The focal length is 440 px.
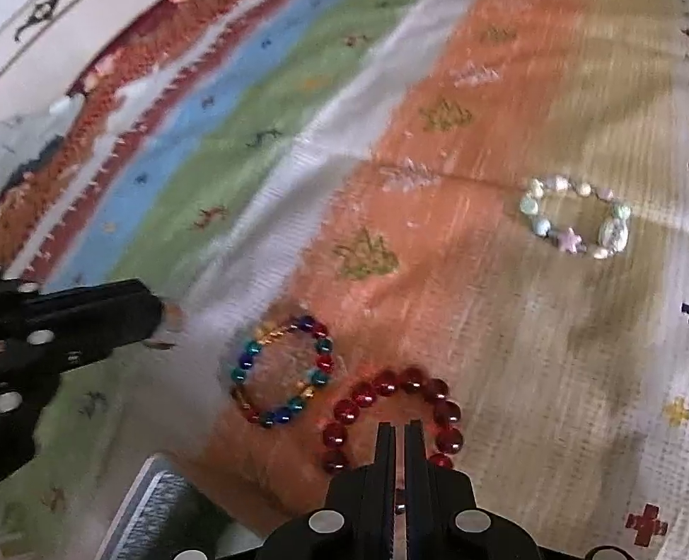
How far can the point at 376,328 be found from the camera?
235 mm

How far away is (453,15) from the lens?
1.272 ft

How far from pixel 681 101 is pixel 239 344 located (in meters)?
0.372

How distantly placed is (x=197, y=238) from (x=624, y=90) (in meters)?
0.352

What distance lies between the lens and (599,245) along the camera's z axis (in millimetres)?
213

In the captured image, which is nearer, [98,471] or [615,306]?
[615,306]

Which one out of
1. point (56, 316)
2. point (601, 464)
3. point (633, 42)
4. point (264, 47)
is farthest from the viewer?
point (264, 47)

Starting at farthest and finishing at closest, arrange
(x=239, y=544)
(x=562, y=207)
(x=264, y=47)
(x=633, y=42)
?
(x=264, y=47)
(x=633, y=42)
(x=562, y=207)
(x=239, y=544)

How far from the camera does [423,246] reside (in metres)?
0.253

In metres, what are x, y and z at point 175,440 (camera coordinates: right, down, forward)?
(-0.104, 0.092, 0.235)

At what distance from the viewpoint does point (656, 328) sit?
178 millimetres

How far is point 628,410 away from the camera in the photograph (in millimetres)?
166

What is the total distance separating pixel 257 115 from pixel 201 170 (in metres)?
0.074

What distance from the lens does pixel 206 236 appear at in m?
0.317

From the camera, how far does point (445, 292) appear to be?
0.232 m

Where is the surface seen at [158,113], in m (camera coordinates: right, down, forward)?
(-0.233, -0.208, 0.476)

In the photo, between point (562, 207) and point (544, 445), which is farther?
point (562, 207)

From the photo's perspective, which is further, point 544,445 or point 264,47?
point 264,47

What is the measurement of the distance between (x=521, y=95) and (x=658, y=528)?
0.304 metres

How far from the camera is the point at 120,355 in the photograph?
0.279m

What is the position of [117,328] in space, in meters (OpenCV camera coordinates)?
(-0.076, 0.014, 0.130)

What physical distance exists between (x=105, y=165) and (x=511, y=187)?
454 mm

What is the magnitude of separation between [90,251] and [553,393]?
405 millimetres
